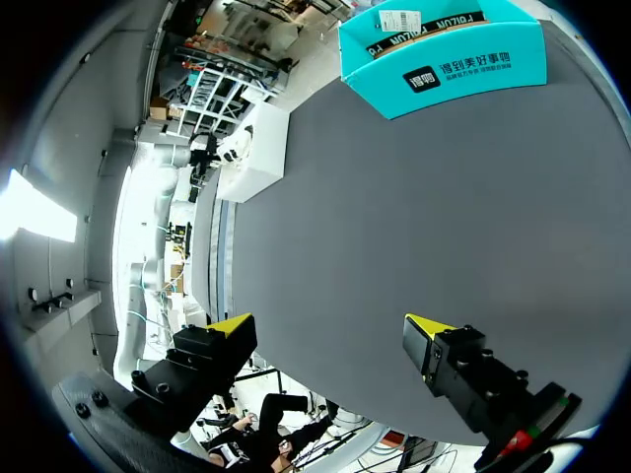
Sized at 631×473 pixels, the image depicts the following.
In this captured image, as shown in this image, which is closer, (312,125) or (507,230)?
(507,230)

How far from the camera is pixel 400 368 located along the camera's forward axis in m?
0.33

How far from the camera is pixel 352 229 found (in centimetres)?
44.9

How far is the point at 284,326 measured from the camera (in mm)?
609

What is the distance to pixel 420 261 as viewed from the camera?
33.6 centimetres

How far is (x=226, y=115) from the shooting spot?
3483 millimetres

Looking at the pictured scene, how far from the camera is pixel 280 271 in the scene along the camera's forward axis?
639 mm

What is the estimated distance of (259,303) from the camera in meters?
0.73

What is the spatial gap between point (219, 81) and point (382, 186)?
11.851 feet

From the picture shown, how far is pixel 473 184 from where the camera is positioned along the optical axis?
10.71 inches

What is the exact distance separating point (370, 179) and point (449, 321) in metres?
0.32

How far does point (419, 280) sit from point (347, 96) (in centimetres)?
53.2

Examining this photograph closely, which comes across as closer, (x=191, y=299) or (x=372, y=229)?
(x=372, y=229)

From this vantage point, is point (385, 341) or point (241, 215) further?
point (241, 215)

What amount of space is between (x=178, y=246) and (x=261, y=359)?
296.6 cm

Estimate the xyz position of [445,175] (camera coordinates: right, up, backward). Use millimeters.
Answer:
(201, 116, -309)

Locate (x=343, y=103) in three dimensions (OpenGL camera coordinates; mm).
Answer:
(39, 403, -504)

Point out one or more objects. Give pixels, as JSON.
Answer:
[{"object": "teal box", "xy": [445, 54]}]
